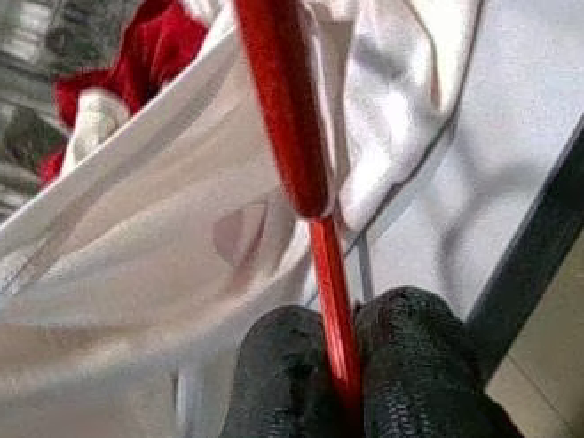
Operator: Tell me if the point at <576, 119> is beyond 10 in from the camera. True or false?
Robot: false
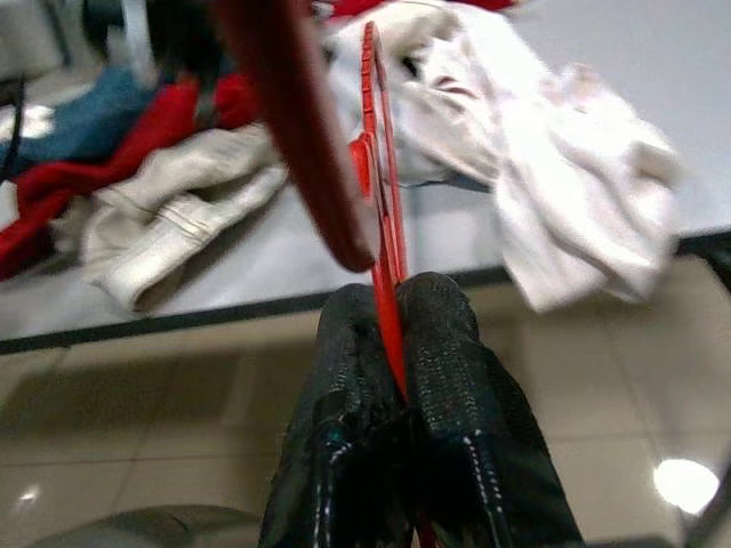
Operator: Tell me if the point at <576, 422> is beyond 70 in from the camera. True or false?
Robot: false
